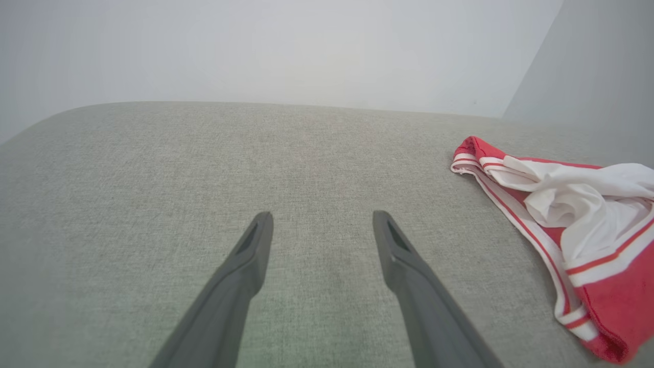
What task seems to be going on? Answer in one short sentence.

The gripper may be about to pick up or fold the cloth on the right.

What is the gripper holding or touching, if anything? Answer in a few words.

Nothing; it is empty

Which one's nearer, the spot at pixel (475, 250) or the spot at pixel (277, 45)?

The spot at pixel (475, 250).

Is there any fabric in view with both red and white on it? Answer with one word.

Yes

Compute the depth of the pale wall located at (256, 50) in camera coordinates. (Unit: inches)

Roughly 19.4 inches.

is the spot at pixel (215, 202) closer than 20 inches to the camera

Yep.

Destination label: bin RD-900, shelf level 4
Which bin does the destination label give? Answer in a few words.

RD-900

